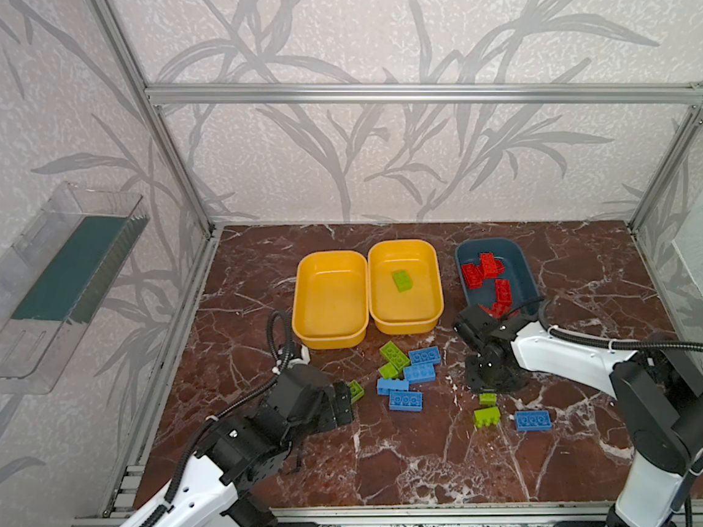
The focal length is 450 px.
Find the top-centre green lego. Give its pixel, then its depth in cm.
(396, 360), 95.3 cm
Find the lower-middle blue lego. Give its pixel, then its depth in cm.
(398, 401), 90.2 cm
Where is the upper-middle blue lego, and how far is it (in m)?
(417, 372), 0.938 m
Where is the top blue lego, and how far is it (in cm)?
(420, 357), 96.2 cm
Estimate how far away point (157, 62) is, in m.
0.922
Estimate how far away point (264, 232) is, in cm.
122.1
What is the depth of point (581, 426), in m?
0.886
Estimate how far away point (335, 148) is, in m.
1.090
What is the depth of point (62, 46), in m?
0.755
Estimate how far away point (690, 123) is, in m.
1.006
